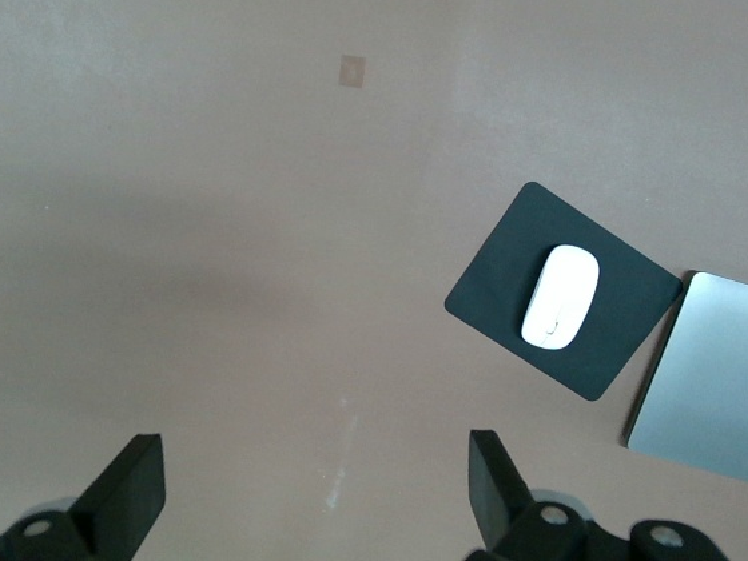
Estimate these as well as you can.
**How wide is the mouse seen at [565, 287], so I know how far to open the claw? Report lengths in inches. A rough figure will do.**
Something like 2 in.

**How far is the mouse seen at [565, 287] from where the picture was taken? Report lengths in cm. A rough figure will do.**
That's 53 cm.

